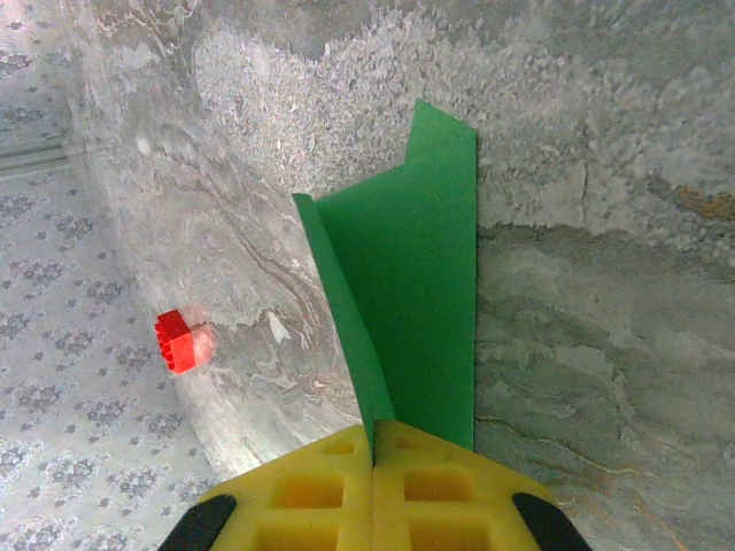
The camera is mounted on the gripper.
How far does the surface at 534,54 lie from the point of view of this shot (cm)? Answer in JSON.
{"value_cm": 8}
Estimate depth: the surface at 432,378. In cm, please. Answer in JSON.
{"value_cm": 12}
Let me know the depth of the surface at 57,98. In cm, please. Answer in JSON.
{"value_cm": 55}
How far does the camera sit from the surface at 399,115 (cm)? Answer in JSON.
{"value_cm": 11}
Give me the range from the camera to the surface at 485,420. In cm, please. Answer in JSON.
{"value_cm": 13}
